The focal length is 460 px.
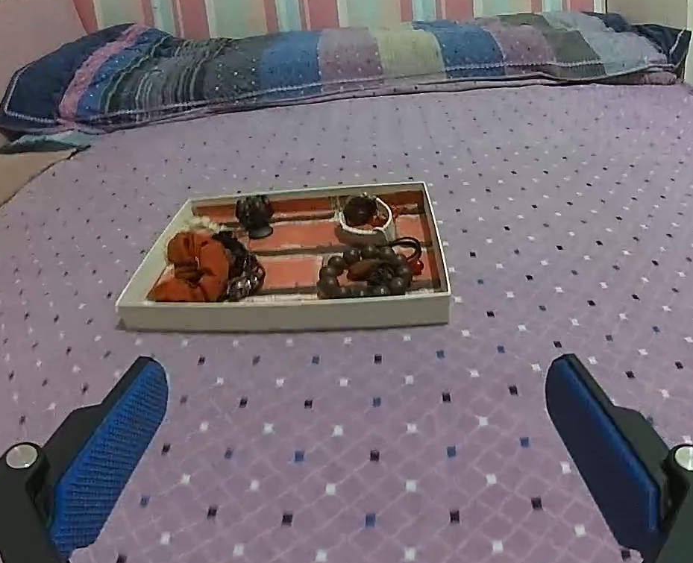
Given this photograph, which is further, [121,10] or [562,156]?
[121,10]

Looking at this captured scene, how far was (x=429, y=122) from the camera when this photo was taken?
35.80 inches

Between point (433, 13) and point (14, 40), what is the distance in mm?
1634

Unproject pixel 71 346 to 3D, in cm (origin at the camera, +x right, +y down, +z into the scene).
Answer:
(-29.6, 7.7, 43.2)

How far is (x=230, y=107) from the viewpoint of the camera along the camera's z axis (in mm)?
1150

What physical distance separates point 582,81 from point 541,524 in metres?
1.236

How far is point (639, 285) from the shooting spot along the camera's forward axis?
0.420m

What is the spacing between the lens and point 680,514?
0.052 m

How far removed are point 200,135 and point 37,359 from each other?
751 mm

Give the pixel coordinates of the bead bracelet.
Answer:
(364, 272)

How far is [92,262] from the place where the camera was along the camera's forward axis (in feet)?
1.913

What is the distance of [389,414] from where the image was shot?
1.125ft

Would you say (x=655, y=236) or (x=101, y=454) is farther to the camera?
(x=655, y=236)

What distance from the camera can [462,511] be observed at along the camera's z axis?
0.266 meters

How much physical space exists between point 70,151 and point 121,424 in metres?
1.222

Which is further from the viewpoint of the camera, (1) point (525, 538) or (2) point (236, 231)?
(2) point (236, 231)

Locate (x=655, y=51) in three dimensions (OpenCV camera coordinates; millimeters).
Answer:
(967, -684, 1062)

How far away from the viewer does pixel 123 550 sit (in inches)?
9.88
